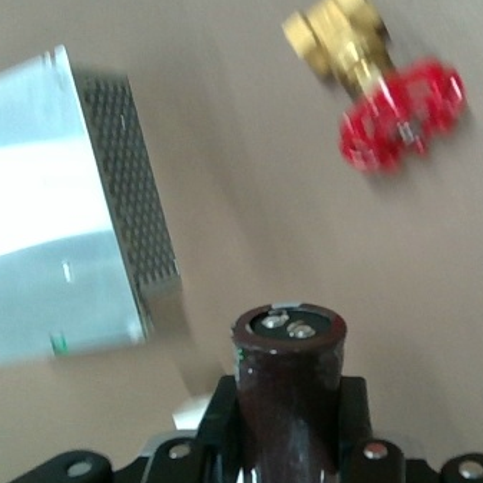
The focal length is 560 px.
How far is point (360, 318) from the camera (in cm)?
25.3
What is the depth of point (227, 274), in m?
0.271
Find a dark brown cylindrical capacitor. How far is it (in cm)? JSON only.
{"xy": [290, 344], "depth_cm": 13.6}
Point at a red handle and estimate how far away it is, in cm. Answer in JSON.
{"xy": [414, 103], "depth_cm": 19.4}
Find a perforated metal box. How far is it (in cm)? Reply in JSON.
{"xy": [39, 161], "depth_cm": 25.1}
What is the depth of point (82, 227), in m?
0.248
